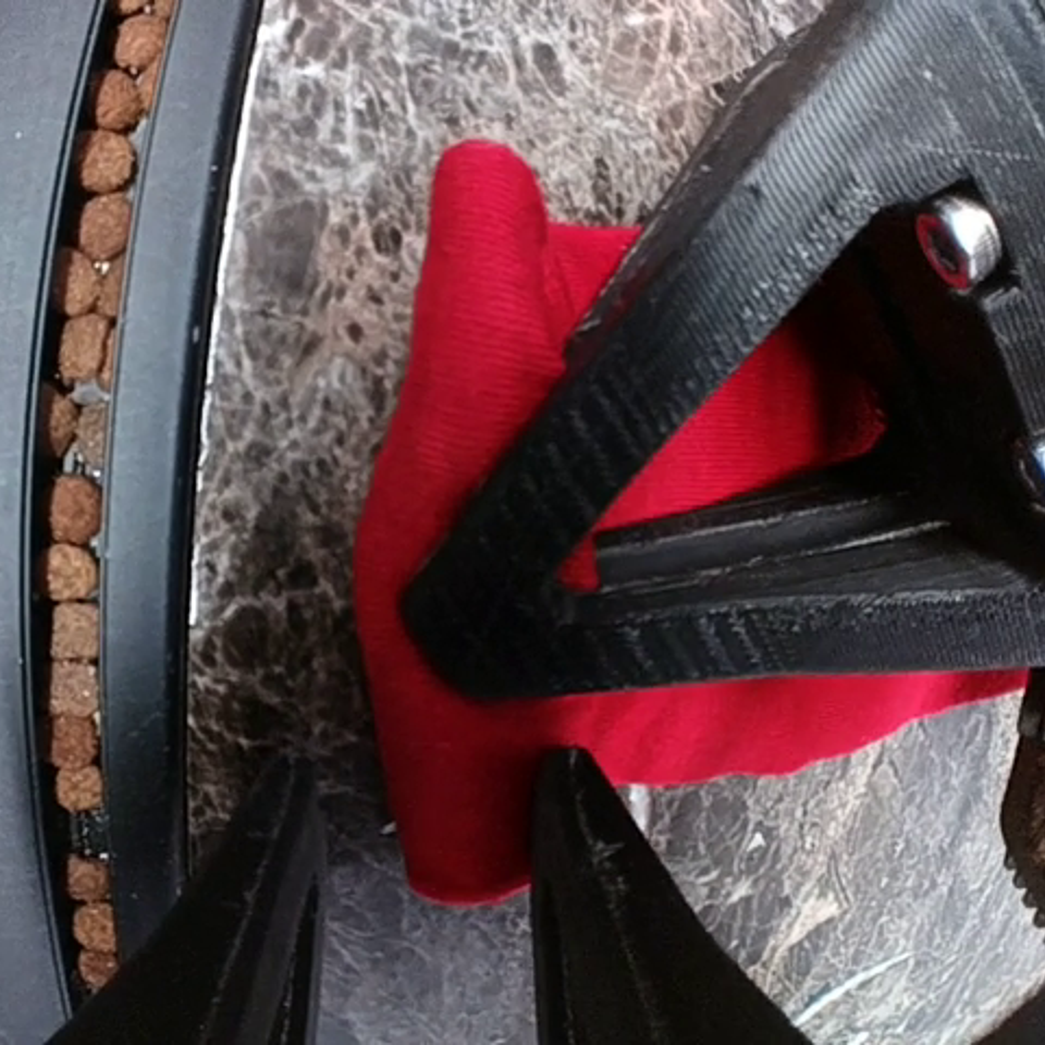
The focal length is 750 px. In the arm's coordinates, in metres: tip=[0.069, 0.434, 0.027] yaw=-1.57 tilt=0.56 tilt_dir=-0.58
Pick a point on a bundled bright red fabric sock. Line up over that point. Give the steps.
Bundled bright red fabric sock: at (510, 281)
Going straight down, the gripper lands at: (421, 774)
Offset right in the image ≈ 0.006 m
Offset up in the image ≈ 0.054 m
Image right, in the arm's axes = (cos(yaw), sin(yaw)) = (cos(-1.57), sin(-1.57)) = (0.001, -1.000)
Image up, in the arm's axes = (-sin(yaw), cos(yaw)) = (1.000, 0.001)
Move = offset right × image right + offset up × image up = 0.006 × (0.001, -1.000) + 0.054 × (1.000, 0.001) = (0.054, -0.006) m
New position = tip + move = (0.069, 0.434) + (0.054, -0.006) = (0.123, 0.428) m
Distance to move = √(0.054² + (-0.006)²) = 0.054 m
Lined up before moving (within 0.02 m)? 0.054 ≥ 0.02, so no
